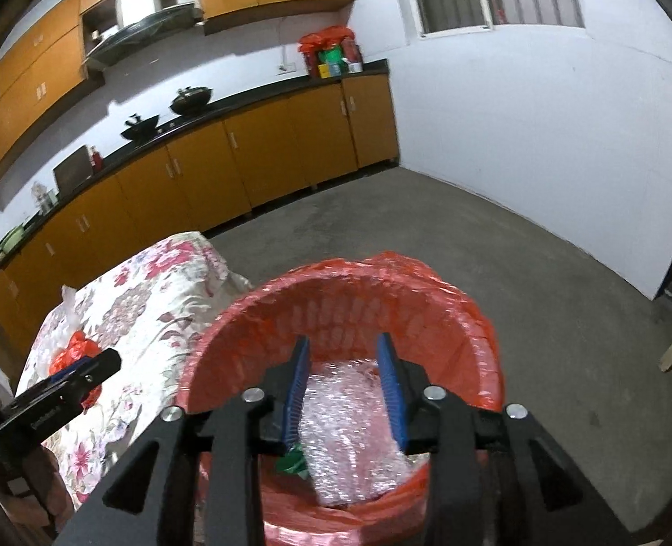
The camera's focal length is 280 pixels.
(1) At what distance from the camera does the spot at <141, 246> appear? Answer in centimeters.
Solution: 149 cm
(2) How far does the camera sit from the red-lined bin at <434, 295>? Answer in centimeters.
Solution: 25 cm
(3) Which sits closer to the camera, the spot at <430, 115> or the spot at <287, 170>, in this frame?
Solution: the spot at <430, 115>
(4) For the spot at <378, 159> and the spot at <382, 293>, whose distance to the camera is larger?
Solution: the spot at <378, 159>
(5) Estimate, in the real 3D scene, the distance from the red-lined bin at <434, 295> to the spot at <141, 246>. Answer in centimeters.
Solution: 186 cm
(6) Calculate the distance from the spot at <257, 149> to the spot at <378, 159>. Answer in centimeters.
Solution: 88 cm
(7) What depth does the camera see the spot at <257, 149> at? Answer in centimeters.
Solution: 154 cm
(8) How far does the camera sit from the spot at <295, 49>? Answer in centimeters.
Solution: 167 cm
